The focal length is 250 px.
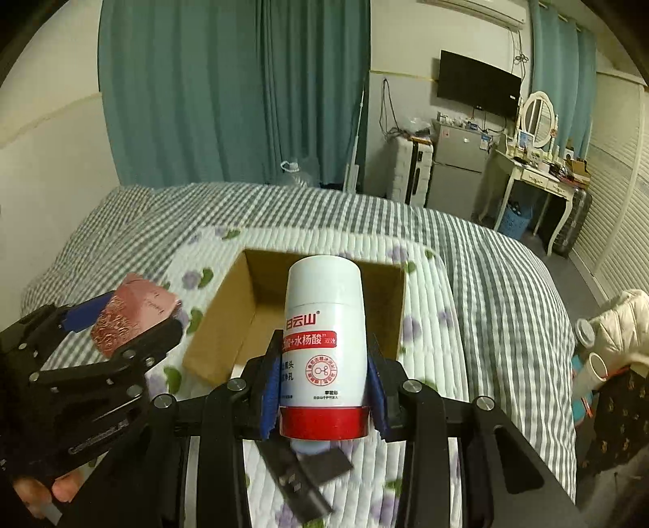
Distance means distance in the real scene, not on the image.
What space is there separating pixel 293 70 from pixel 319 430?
2.43m

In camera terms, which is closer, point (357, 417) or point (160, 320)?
point (357, 417)

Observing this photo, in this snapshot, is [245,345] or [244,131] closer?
[245,345]

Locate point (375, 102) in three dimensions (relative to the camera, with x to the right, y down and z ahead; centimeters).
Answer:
(42.5, -141.2, 170.5)

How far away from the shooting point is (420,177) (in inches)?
64.58

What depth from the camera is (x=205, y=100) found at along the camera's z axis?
1145mm

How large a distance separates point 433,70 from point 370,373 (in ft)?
7.44

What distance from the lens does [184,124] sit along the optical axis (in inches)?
42.34

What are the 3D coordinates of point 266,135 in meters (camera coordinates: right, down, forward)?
(-0.539, -1.292, 2.053)

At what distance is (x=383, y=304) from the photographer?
356mm

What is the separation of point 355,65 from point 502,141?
54.47 inches

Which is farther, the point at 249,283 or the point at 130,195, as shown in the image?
the point at 130,195

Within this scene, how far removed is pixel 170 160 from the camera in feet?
3.59

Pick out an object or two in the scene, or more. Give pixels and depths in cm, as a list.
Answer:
- white bottle (325, 349): 8.8 cm

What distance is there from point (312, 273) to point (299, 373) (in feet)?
0.14

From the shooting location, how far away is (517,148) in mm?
1365

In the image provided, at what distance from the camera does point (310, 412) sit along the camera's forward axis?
0.258 feet

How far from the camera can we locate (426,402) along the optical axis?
2.59 inches
